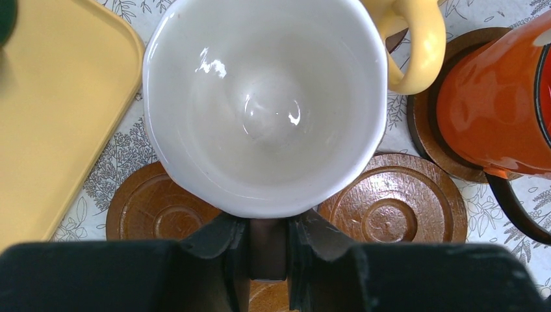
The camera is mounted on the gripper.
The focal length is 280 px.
Q1. Picture this frame reflected across its horizontal center line. On which side of the white cup located at (264,68), left or right, does the yellow cup located at (396,14) land?
A1. right

Q2. If the yellow tray located at (71,53) is the target, which direction of camera turn would correct the aim, right or left?
A2. left

Q3. Held up as a printed transparency and seen from its reverse side, which side of the yellow cup located at (396,14) would the white cup located at (264,68) be on, left or right?
A3. right

